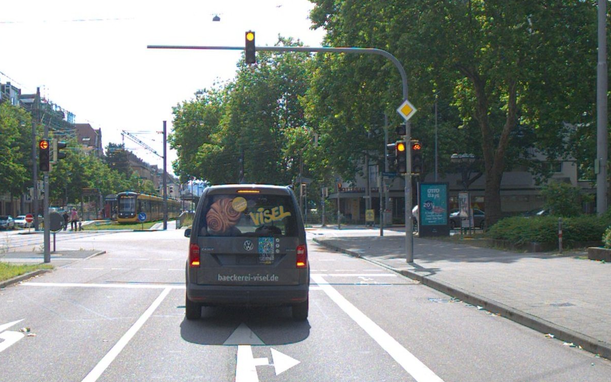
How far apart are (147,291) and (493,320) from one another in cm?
645

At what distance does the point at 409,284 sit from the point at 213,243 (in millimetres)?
7192

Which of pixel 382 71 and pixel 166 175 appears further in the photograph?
pixel 166 175

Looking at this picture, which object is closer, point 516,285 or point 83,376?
point 83,376

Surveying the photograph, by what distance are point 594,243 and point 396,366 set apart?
59.8 ft

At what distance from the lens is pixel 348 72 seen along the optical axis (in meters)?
42.6

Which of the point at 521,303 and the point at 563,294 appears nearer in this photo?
the point at 521,303

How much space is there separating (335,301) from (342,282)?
337cm

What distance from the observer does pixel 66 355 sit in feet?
27.9

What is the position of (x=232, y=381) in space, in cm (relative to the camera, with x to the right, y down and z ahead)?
(-66, 163, 738)

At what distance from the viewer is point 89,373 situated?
24.8 feet

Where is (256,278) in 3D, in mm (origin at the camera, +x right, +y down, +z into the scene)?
(-652, 1101, 10914)

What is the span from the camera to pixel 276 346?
9.28 meters

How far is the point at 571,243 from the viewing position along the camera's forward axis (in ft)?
81.4

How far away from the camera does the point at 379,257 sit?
24.9 metres

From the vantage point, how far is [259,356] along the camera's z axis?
8.65m

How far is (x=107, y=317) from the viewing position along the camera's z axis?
11466mm

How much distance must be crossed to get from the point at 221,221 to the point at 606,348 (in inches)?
193

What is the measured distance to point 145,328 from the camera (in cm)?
1049

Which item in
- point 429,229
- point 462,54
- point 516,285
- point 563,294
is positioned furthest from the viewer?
point 462,54

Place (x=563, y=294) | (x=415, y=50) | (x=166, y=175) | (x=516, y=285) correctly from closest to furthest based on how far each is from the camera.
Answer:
1. (x=563, y=294)
2. (x=516, y=285)
3. (x=415, y=50)
4. (x=166, y=175)

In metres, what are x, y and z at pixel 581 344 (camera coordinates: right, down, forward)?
(3.22, 1.72, 9.83)

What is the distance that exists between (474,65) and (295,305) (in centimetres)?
3175
